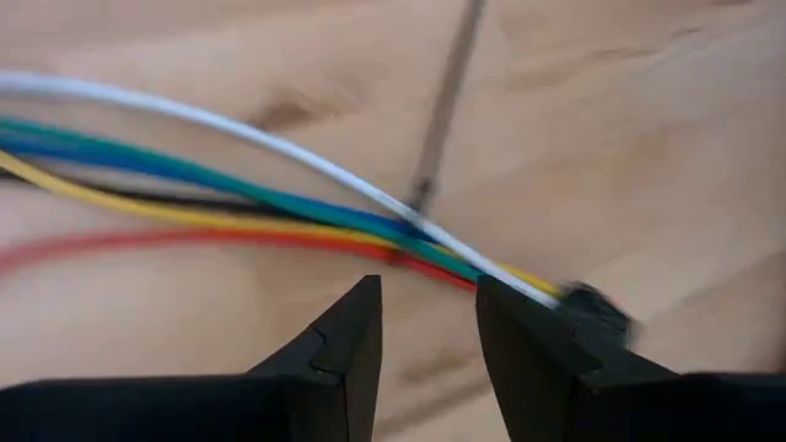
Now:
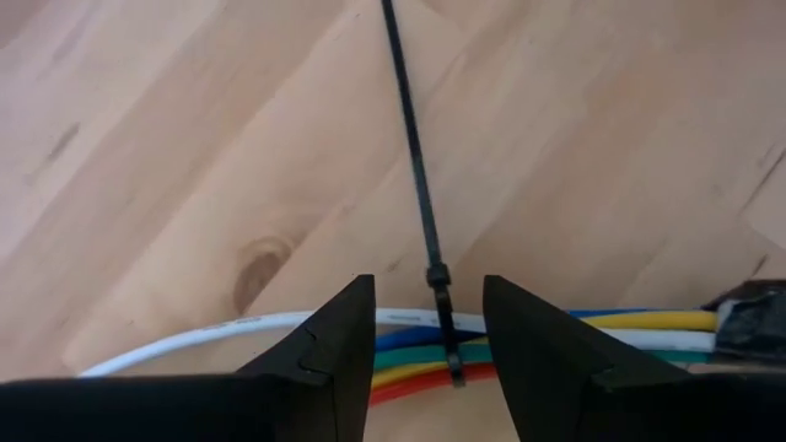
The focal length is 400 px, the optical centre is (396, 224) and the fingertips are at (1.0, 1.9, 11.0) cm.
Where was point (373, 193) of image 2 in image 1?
[401, 117]
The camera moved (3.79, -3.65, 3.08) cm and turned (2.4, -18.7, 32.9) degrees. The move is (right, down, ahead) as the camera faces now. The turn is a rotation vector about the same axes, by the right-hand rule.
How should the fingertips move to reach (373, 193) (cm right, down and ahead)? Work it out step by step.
Same point in image 1: (401, 117)
Lens distortion: small
Corrected for the turn = (401, 117) rotated by (-2.4, 18.7, -32.9) degrees = (471, 108)
Disparity in x = 471 - 373 = 98 px
Pixels from centre = 471 - 396 = 75 px
Depth = (focal length × move right - pixels from centre × move ahead) / disparity = (400 × 3.79 - 75 × 3.08) / 98 = (1516 - 231) / 98 = 1285 / 98 = 13.1 cm
Right of the camera = (x - centre x) × depth / focal length = (373 - 396) × 13.1 / 400 = -0.8 cm
Down from the camera = (y - centre y) × depth / focal length = (193 - 224) × 13.1 / 400 = -1.0 cm
From the fingertips = (right, down, depth) - fingertips = (-0.8, -1.0, 13.1) - (1.0, 1.9, 11.0) = (-1.8, -2.9, 2.1) cm
Between the fingers? no
